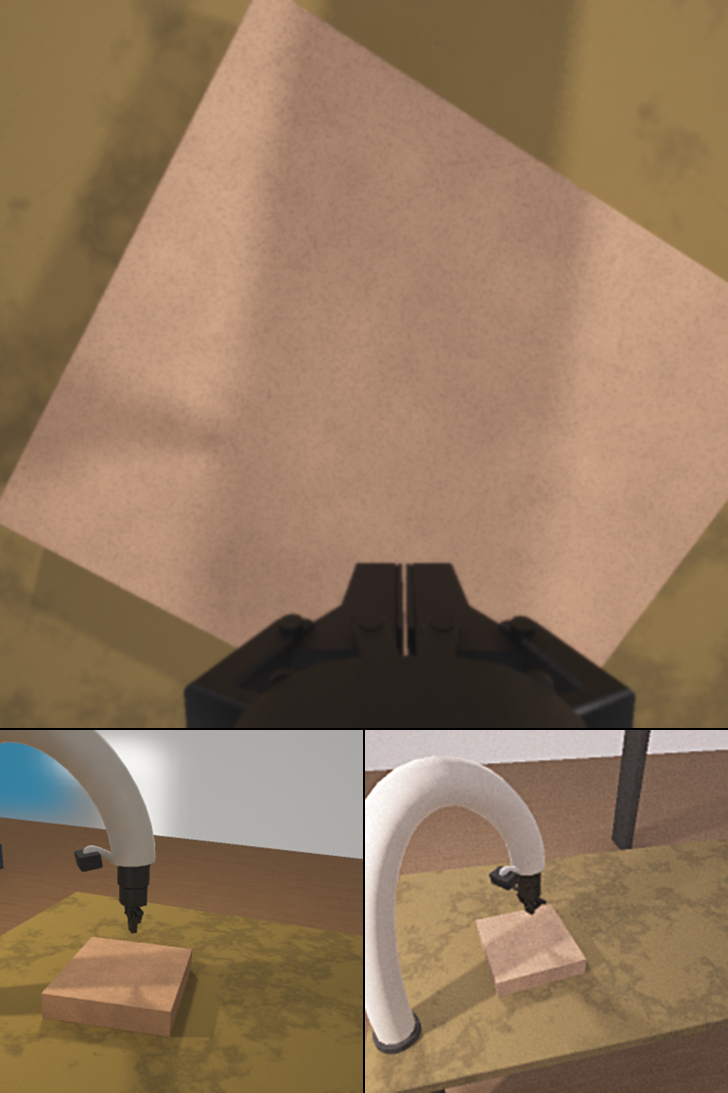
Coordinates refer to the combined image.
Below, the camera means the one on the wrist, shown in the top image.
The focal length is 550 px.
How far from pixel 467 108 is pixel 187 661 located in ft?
0.947

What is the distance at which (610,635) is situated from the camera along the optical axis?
0.698 ft

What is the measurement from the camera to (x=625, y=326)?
192 mm

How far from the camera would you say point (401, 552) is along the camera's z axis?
0.690 ft

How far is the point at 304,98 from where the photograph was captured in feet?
0.602

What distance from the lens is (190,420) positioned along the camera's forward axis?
20.5cm

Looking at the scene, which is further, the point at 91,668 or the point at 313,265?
the point at 91,668

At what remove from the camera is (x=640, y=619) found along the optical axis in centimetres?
26.3

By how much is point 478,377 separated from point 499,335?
0.016 meters

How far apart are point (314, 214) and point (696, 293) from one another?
136 mm

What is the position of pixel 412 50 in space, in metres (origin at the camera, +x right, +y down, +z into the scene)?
(0.020, -0.127, 0.223)

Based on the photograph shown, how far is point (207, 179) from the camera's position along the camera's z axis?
0.189 metres

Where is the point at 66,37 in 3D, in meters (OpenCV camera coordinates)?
(-0.120, -0.132, 0.229)

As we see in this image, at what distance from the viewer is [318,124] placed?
18.5 cm

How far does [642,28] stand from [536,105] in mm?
51
